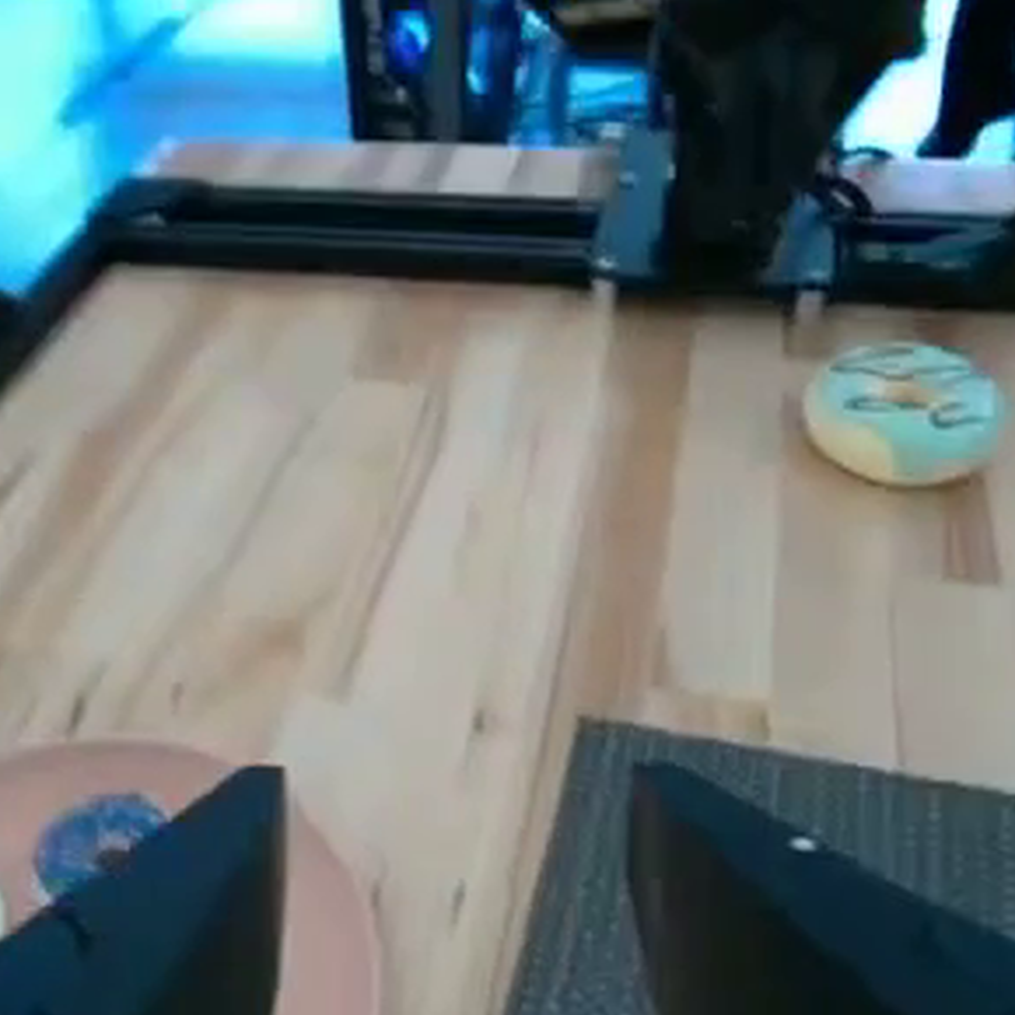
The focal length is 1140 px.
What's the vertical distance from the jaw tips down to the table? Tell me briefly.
The tool tip's height over the table is 9.2 inches.
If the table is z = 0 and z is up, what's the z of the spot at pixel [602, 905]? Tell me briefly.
The spot at pixel [602, 905] is 0.0 inches above the table.
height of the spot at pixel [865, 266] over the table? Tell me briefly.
Measured up from the table, the spot at pixel [865, 266] is at 0.7 inches.
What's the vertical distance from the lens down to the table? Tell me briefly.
The camera is 12.8 inches above the table.
